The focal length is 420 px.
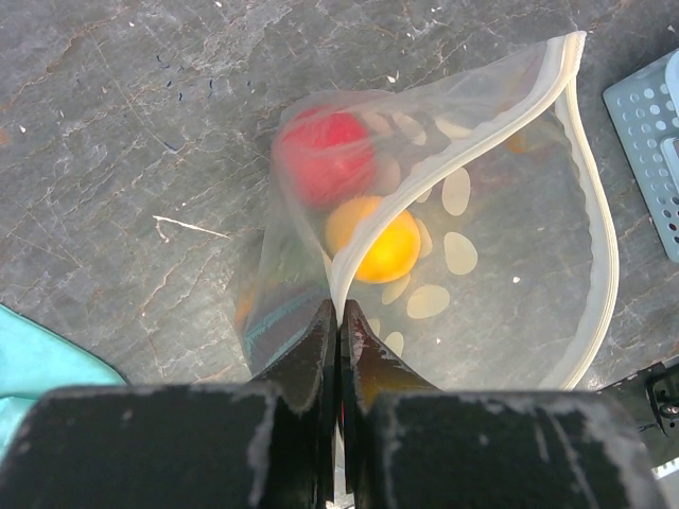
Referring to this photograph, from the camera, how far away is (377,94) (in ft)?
1.20

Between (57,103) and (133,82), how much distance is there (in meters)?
0.06

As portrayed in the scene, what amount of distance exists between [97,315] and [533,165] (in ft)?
1.38

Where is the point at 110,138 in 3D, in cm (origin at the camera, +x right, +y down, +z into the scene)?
(-19.6, -9.6, 34.2)

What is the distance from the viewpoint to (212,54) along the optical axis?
0.35 meters

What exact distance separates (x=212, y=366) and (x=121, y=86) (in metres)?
0.25

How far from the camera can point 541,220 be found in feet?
1.31

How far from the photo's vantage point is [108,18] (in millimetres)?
332

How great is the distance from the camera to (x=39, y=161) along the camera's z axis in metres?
0.34

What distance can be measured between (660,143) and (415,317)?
0.864 ft

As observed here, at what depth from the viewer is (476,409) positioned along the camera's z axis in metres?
0.03

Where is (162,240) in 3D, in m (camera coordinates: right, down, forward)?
(-0.159, -0.012, 0.357)

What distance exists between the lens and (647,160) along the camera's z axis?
0.38 metres

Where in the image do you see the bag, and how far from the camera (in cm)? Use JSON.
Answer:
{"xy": [498, 265], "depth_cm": 40.1}

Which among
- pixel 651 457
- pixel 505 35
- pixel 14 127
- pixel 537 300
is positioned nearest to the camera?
pixel 14 127

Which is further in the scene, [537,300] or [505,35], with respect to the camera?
[537,300]

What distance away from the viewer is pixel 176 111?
13.66 inches

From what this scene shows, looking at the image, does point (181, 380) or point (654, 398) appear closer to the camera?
point (181, 380)
